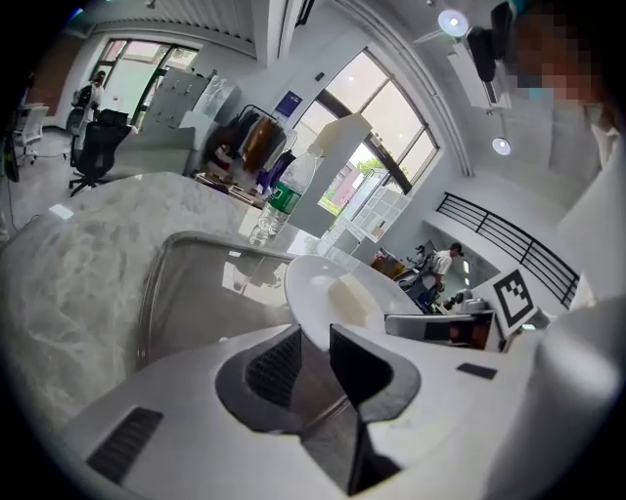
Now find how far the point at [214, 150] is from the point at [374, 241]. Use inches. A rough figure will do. approx. 128 in
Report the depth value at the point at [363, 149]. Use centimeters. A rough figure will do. approx. 331 cm
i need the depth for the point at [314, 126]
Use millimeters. approx. 2639 mm
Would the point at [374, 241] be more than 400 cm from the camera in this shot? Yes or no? no
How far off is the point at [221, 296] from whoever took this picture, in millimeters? approx. 148 mm
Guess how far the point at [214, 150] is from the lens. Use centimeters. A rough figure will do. approx. 177 cm
